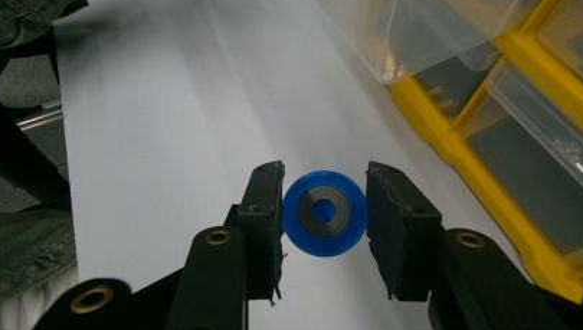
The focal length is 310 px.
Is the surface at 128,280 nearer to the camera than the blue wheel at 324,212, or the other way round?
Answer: The blue wheel at 324,212.
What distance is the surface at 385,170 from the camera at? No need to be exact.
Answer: 9 centimetres.
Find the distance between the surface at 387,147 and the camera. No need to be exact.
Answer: 27 centimetres.
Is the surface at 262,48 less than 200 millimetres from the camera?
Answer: No.
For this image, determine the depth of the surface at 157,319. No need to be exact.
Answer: 6 centimetres.
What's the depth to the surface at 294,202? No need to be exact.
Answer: 9 centimetres.
